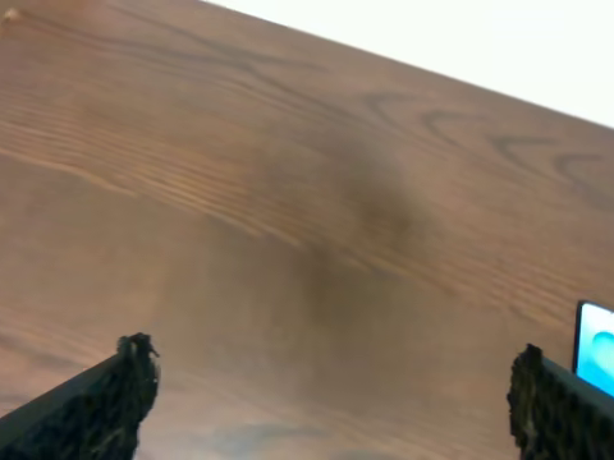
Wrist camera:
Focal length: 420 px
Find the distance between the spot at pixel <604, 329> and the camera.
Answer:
The distance from the camera to the spot at pixel <604, 329> comes out to 472 mm.
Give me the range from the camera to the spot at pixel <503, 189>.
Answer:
Looking through the camera, the spot at pixel <503, 189> is about 554 mm away.
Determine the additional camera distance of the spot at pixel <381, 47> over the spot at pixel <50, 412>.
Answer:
With the spot at pixel <50, 412> set to zero depth, the spot at pixel <381, 47> sits at 552 mm.
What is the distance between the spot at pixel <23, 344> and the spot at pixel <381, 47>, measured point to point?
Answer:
In the real scene, the spot at pixel <23, 344> and the spot at pixel <381, 47> are separated by 591 mm, point to point.
